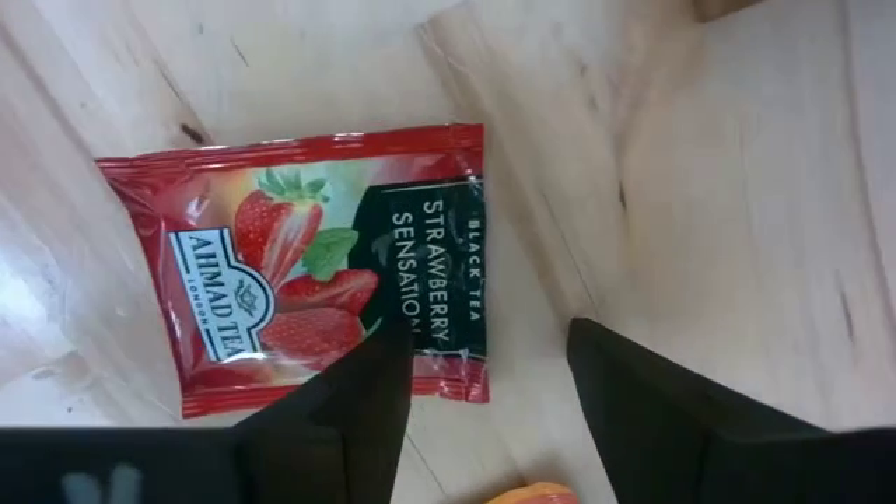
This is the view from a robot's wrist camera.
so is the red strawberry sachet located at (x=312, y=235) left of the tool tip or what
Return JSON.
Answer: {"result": true}
